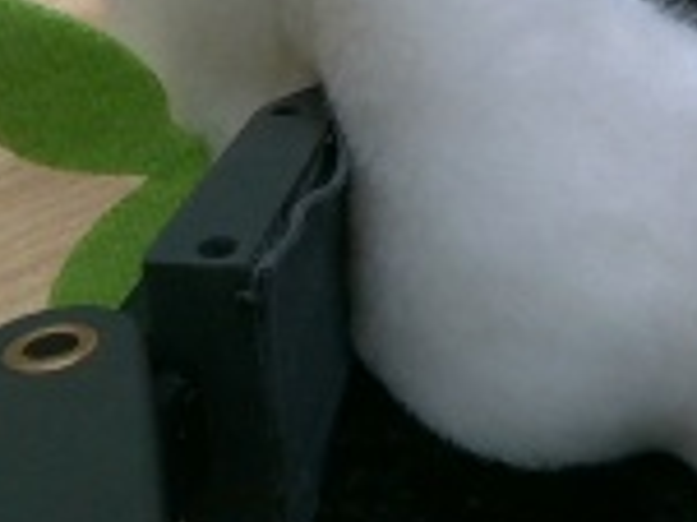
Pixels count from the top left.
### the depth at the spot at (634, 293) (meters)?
0.086

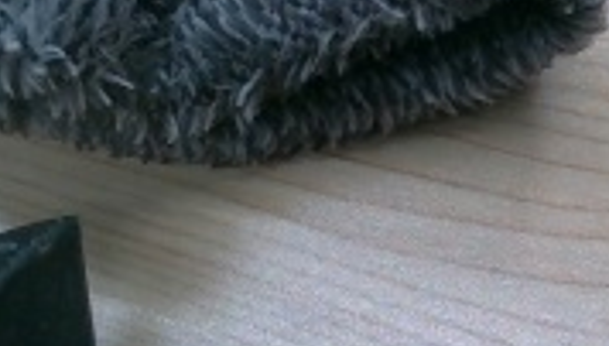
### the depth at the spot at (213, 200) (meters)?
0.112

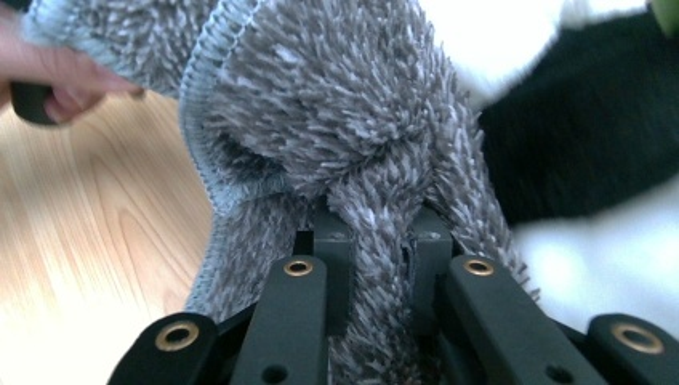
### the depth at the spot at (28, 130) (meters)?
0.231

